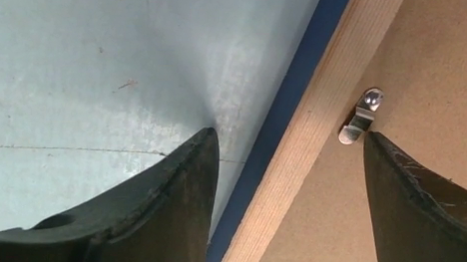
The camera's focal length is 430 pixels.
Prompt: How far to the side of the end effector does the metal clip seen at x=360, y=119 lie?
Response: 1.0 inches right

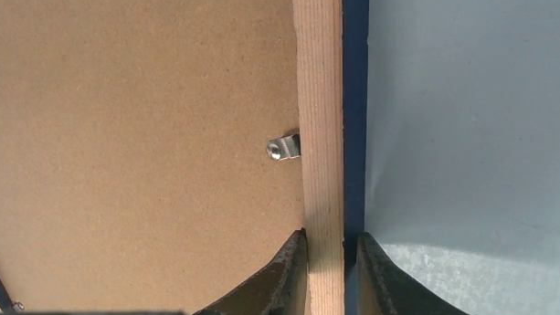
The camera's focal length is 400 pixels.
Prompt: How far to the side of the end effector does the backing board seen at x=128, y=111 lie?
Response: 3.7 inches left

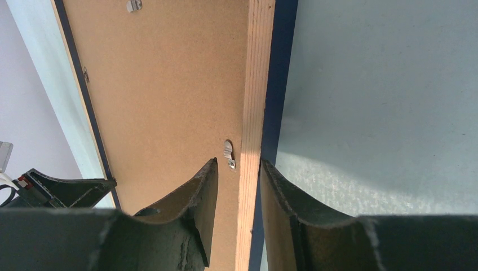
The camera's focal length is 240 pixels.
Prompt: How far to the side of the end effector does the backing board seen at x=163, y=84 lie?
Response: 2.7 inches left

